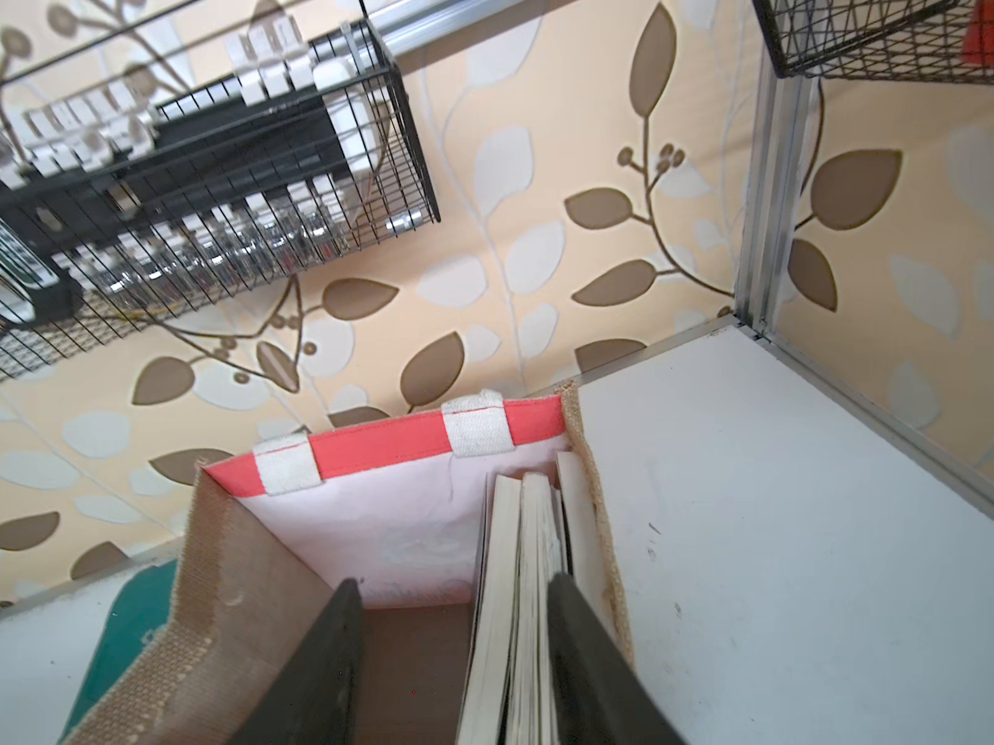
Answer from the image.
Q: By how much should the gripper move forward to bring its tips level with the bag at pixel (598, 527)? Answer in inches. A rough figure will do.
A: 3
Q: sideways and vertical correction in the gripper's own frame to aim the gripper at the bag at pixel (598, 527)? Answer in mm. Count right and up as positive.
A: (69, -62)
